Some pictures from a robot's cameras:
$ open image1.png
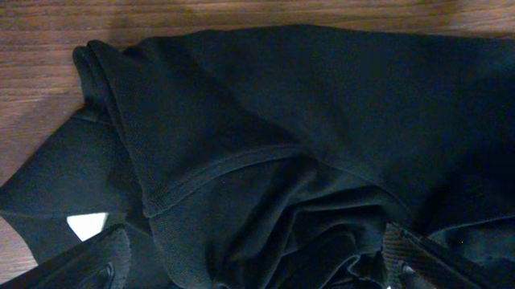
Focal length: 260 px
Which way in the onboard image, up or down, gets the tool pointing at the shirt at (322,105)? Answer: up
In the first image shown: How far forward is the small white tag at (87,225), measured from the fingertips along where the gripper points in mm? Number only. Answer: 53
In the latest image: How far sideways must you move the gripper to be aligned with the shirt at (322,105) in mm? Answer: 37 right
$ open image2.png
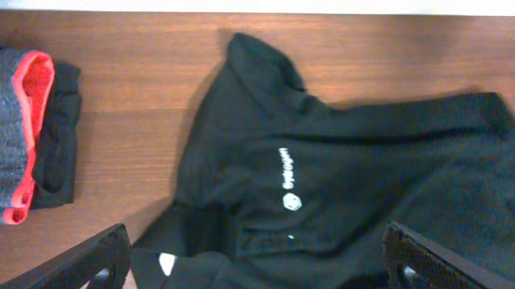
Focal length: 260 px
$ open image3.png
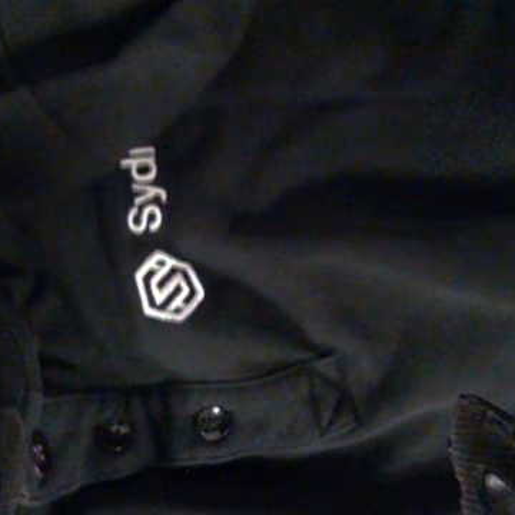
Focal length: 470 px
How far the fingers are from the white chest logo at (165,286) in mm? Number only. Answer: 74
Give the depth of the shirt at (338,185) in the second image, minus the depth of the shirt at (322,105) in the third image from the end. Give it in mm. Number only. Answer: 237
